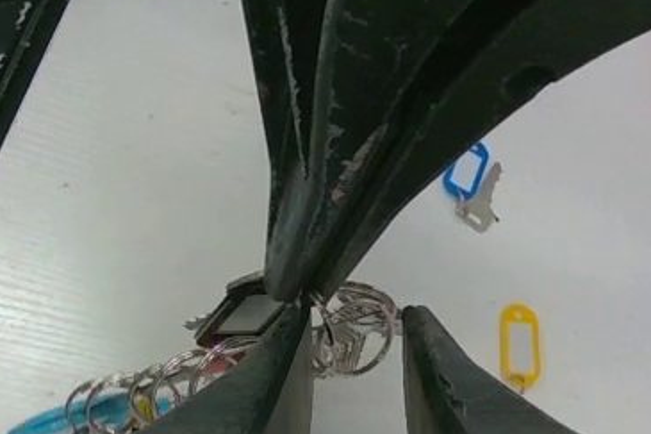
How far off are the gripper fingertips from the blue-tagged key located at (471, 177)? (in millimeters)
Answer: 288 millimeters.
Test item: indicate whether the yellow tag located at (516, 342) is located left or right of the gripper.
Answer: The yellow tag located at (516, 342)? right.
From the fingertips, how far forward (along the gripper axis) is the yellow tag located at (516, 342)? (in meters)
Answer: Around 0.12 meters forward.
